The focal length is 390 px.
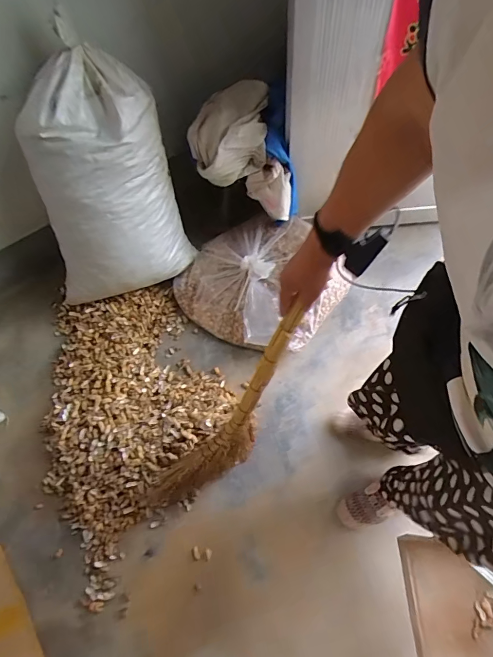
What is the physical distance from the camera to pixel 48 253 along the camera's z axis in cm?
151.8

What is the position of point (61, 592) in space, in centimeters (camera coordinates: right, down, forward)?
(-51.8, 74.0, 107.1)

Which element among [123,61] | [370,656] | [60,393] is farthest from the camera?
[60,393]

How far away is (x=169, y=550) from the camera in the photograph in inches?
43.64

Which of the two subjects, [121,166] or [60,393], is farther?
[60,393]

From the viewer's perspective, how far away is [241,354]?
138.0 cm

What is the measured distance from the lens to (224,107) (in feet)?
3.806

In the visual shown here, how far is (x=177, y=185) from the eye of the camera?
51.36 inches

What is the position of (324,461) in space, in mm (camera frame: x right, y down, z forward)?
(231, 392, 1131)

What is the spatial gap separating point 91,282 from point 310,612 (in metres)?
1.168

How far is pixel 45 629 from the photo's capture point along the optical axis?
1026mm

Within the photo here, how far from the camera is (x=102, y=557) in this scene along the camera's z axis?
1108 mm

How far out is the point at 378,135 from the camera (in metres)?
0.371

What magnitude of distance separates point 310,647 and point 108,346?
1067 mm

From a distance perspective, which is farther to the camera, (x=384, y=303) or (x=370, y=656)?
(x=384, y=303)

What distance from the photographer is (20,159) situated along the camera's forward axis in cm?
127.7

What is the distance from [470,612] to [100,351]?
49.60 inches

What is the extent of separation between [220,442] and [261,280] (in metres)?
0.567

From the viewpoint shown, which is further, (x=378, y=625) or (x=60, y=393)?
(x=60, y=393)

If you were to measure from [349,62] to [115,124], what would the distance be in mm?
621

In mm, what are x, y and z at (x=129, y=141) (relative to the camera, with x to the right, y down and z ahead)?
(-312, -496, 1035)

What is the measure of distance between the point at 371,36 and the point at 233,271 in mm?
740

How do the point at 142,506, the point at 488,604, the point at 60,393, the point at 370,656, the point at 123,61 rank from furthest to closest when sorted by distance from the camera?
1. the point at 60,393
2. the point at 142,506
3. the point at 123,61
4. the point at 370,656
5. the point at 488,604
